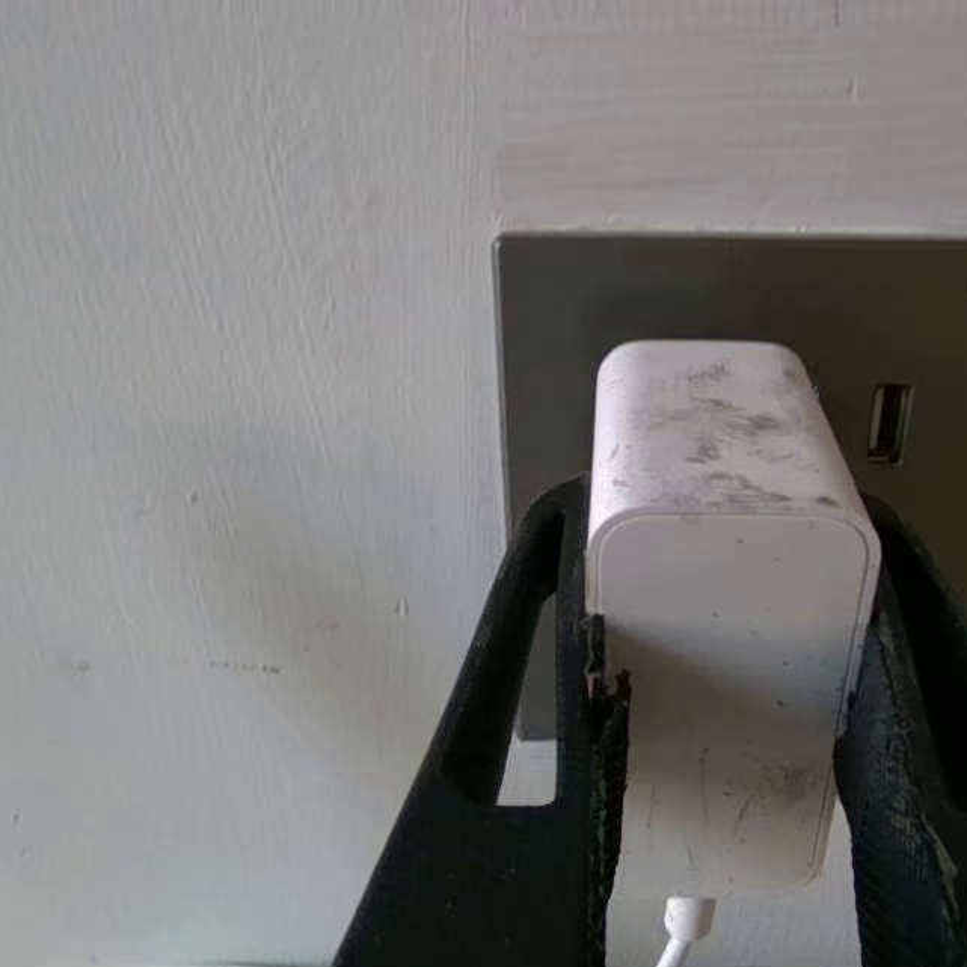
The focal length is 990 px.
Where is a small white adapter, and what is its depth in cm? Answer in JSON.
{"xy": [730, 605], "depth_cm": 10.3}
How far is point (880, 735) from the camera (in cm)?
9.5
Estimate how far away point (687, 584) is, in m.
0.102
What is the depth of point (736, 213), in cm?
15.3
